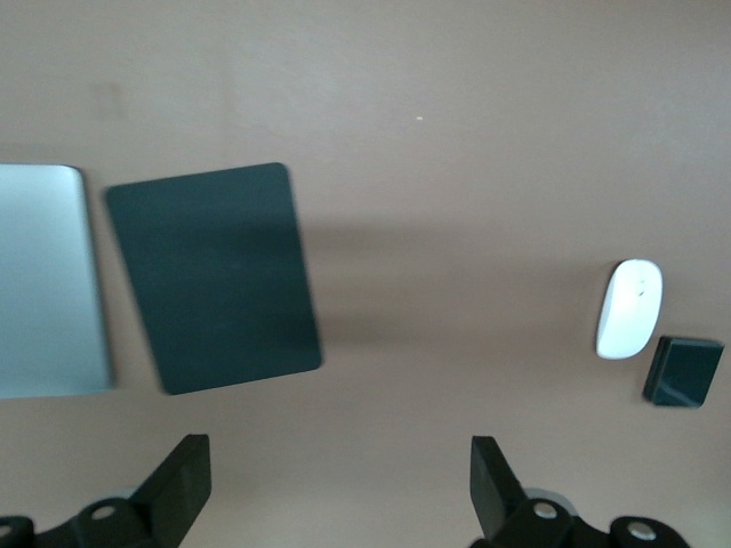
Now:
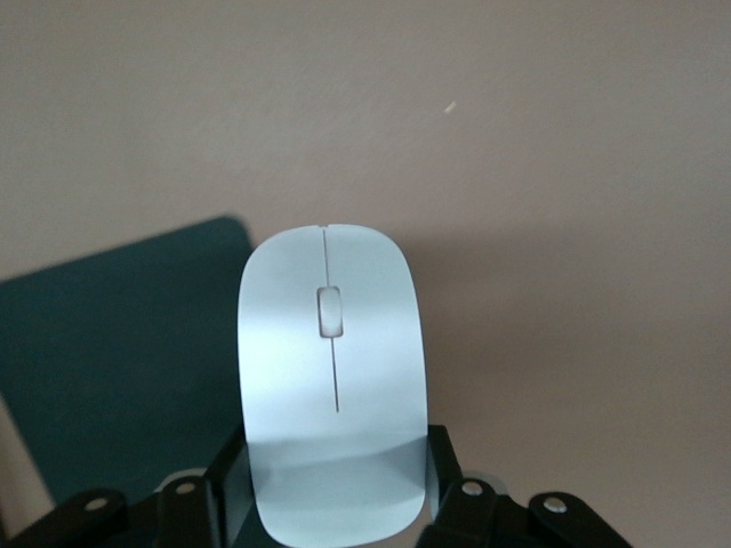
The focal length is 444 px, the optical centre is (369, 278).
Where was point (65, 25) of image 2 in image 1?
[198, 33]
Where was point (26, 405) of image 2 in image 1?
[134, 264]
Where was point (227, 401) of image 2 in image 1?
[261, 278]
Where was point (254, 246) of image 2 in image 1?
[291, 183]
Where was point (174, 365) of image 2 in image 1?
[231, 251]
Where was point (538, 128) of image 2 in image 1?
[469, 138]
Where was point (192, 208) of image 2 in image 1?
[257, 155]
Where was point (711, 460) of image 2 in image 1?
[544, 353]
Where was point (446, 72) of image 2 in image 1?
[420, 96]
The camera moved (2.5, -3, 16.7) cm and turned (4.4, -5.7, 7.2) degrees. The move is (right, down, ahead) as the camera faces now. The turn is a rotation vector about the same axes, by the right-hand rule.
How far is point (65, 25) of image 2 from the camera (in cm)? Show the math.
In image 1: (198, 33)
Lens distortion: small
Without the rotation = (198, 33) rotated by (-4.4, 5.7, -7.2) degrees = (227, 102)
Disparity in x = 227 − 65 = 162 px
Pixels from centre = 227 − 369 = -142 px
Depth = (focal length × move right − pixels from centre × move ahead) ÷ disparity = (444 × 2.5 − (-142) × 16.7) ÷ 162 = (1110 − (-2371.4)) ÷ 162 = 3481.4 ÷ 162 = 21.5 cm
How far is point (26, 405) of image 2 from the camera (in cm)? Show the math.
In image 1: (134, 264)
Lens distortion: small
Without the rotation = (134, 264) rotated by (-4.4, 5.7, -7.2) degrees = (189, 324)
Disparity in x = 189 − 26 = 163 px
Pixels from centre = 189 − 369 = -180 px
Depth = (focal length × move right − pixels from centre × move ahead) ÷ disparity = (444 × 2.5 − (-180) × 16.7) ÷ 163 = (1110 − (-3006)) ÷ 163 = 4116 ÷ 163 = 25.3 cm
